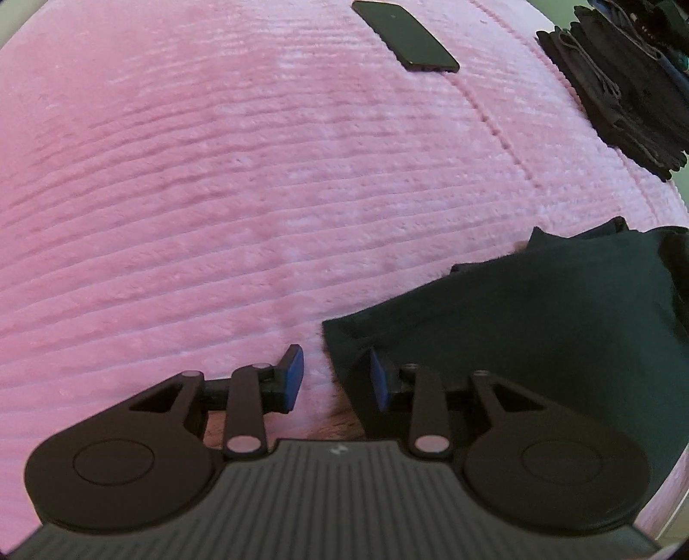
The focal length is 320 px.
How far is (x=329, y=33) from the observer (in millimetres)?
262

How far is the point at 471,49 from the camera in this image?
304 millimetres

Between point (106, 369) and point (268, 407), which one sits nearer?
point (268, 407)

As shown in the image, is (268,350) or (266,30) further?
(266,30)

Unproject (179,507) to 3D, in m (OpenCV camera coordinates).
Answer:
(-0.028, 0.039, 0.039)

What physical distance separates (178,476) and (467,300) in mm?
158

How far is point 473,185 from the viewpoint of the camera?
22.4 centimetres

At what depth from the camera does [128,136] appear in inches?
7.44

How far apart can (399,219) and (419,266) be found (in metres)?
0.033

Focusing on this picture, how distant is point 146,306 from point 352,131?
18.3cm

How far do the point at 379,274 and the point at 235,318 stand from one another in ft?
0.282

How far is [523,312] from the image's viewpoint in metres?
0.163

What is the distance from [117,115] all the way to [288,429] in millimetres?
273

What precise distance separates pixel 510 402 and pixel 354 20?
1.282 feet

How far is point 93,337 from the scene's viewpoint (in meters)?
0.146

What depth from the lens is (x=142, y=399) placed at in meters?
0.074

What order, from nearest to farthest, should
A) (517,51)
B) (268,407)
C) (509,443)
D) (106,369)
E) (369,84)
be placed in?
1. (509,443)
2. (268,407)
3. (106,369)
4. (369,84)
5. (517,51)

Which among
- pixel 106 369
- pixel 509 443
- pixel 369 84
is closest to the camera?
pixel 509 443

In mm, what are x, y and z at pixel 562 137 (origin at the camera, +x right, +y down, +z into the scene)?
(260, -169, 285)

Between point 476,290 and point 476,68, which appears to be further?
point 476,68

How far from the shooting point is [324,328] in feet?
0.529

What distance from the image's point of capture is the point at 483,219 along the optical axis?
21.7 centimetres

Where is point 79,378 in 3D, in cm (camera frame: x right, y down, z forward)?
(-15.9, 6.0, 13.6)
